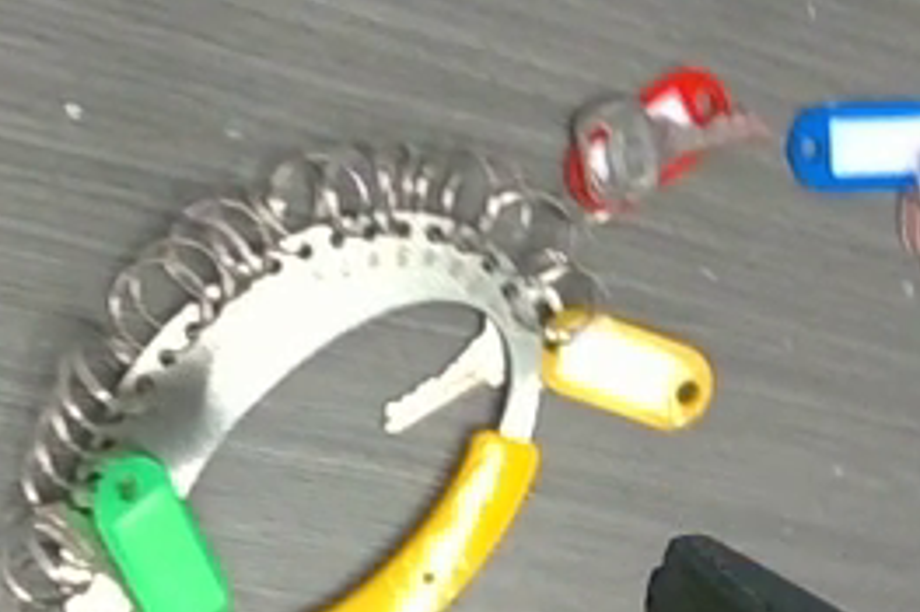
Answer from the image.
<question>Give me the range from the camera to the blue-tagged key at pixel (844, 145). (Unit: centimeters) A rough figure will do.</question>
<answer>35 cm</answer>
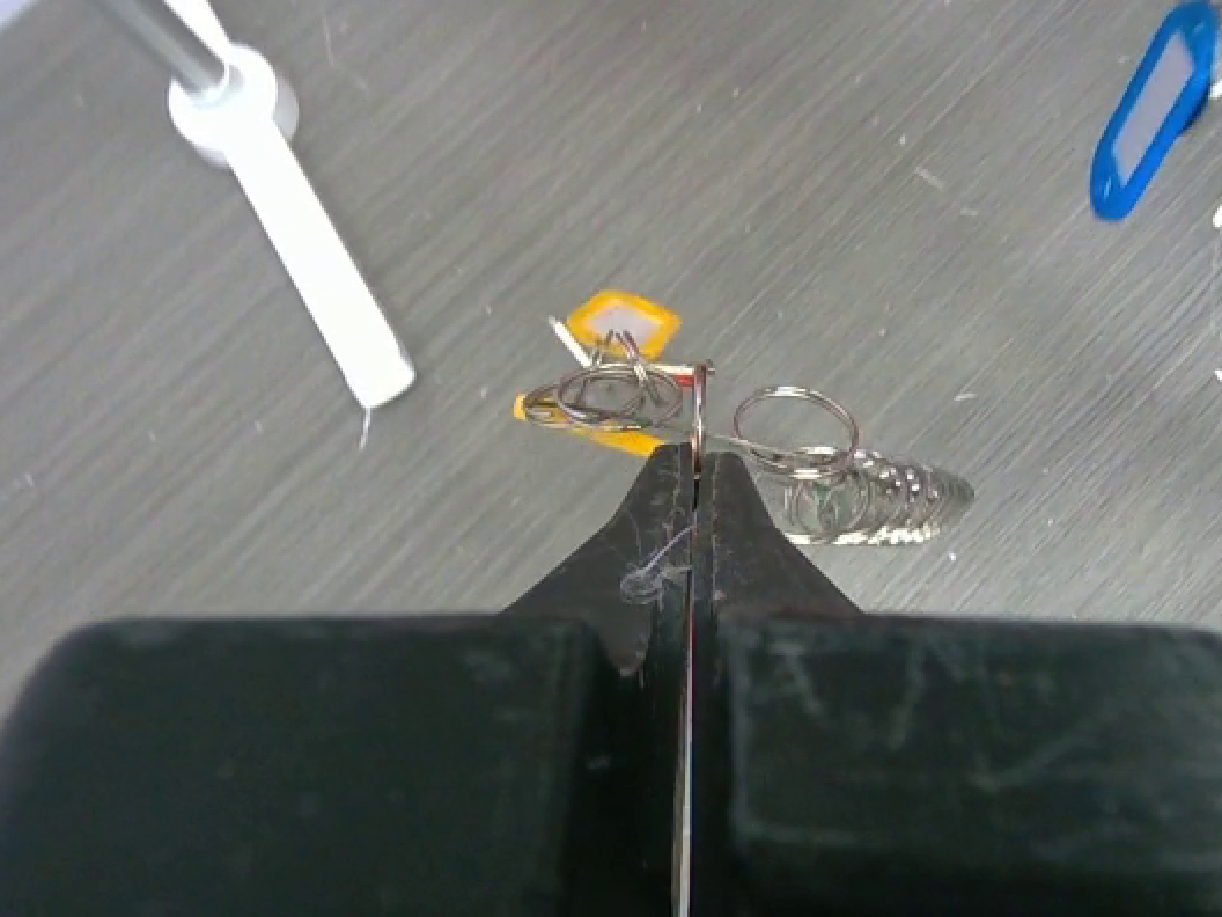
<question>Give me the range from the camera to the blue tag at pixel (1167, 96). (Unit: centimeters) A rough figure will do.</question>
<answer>18 cm</answer>
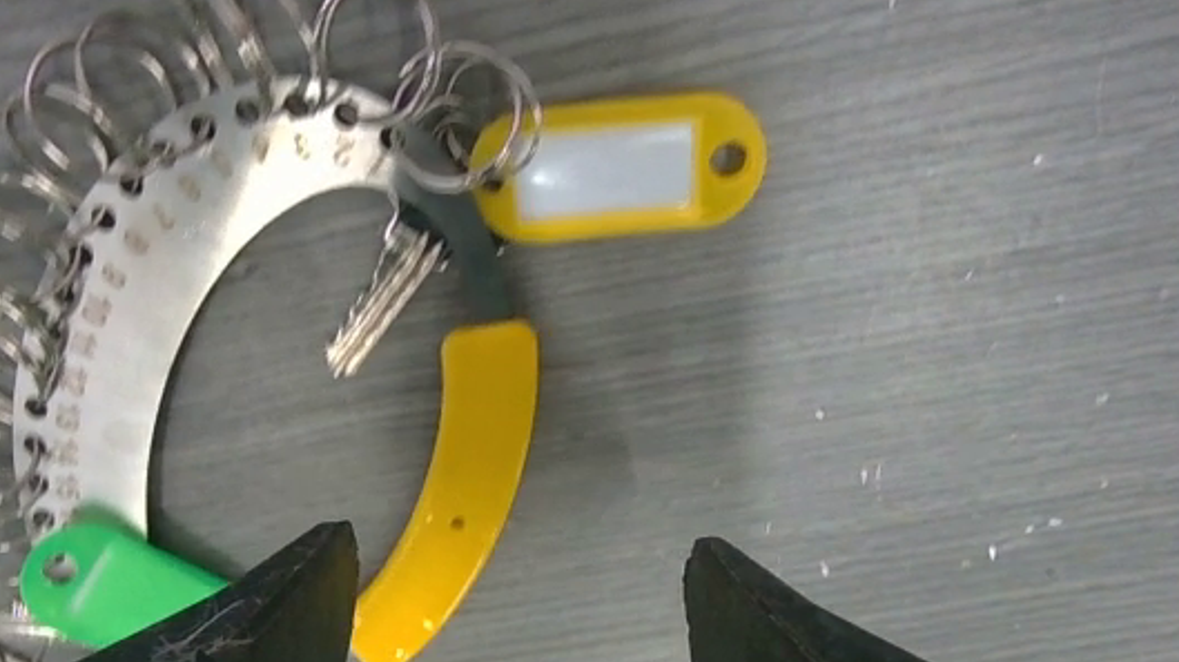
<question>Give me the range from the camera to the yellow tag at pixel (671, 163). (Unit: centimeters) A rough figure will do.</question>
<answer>14 cm</answer>
